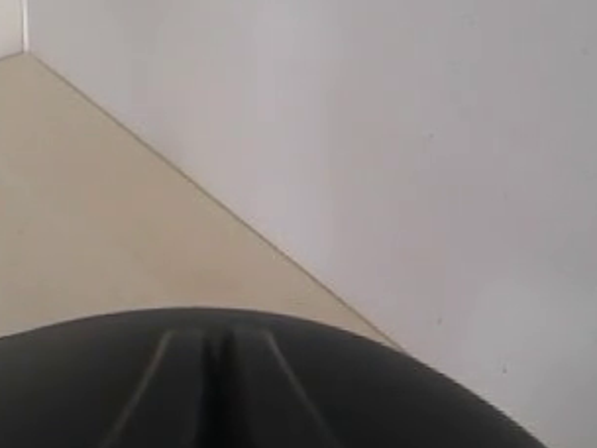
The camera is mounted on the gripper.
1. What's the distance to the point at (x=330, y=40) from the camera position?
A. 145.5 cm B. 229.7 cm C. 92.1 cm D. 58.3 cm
D
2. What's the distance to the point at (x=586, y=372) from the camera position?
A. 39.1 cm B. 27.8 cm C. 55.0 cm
C
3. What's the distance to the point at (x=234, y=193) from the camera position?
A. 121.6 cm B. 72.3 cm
B
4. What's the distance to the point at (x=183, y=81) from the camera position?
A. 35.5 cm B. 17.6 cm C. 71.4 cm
C
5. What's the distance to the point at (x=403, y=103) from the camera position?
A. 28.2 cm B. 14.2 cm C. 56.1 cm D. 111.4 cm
C
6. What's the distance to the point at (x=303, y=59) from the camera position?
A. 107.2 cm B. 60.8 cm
B
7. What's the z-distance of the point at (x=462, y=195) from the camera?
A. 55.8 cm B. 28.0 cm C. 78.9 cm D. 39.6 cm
A
